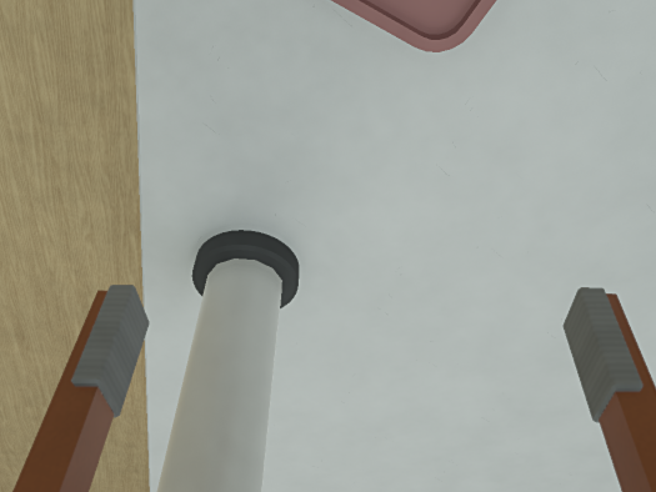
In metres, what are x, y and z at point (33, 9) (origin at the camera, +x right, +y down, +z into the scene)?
(-0.506, -0.406, 0.990)

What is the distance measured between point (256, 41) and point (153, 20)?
0.208 ft

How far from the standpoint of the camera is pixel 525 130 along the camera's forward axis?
39.8 centimetres

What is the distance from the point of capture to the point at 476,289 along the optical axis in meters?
0.52

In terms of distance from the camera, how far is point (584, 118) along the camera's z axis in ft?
1.28

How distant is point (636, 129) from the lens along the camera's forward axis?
0.40 m

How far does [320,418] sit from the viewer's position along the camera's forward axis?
0.69 meters

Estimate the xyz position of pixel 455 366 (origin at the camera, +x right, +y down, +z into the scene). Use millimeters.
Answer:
(135, 127, 607)

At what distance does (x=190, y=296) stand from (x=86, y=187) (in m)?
0.85

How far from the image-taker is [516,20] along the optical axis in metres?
0.34

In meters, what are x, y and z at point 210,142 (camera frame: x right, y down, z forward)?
(-0.084, -0.074, 0.412)

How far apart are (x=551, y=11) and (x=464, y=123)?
0.291 ft

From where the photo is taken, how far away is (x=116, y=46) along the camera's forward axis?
103.4 centimetres

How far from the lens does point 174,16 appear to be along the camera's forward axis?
34.8 cm

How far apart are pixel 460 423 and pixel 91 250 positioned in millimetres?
1042

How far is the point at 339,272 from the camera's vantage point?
50.7 centimetres
